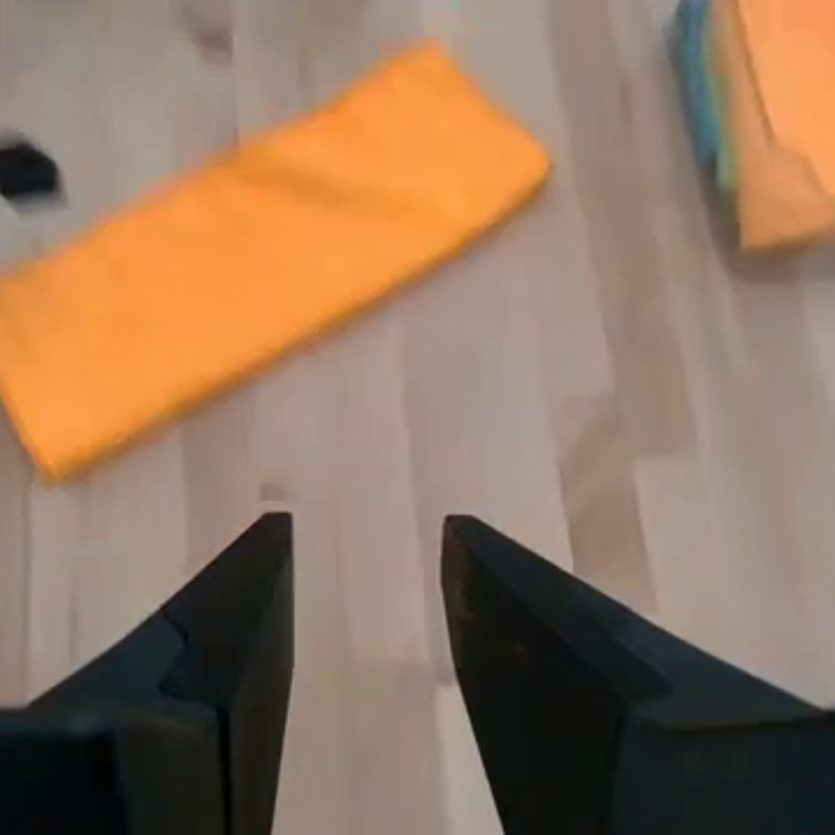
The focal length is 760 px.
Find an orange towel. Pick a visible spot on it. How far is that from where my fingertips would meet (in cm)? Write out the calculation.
Where the fingertips would meet: pixel (386, 548), depth: about 10.9 cm
Orange towel: pixel (270, 244), depth: about 51.2 cm
Ahead = object depth - fingertip depth = 51.2 - 10.9 = 40.3 cm
Right of the fingertips: about -3.9 cm
Down from the fingertips: about -13.6 cm
Straight-line distance = sqrt(ahead^2 + right^2 + down^2) = sqrt(40.3^2 + (-3.9)^2 + (-13.6)^2) = 42.7 cm
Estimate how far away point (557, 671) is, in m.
0.07
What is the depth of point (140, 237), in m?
0.51
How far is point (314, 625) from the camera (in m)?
0.45
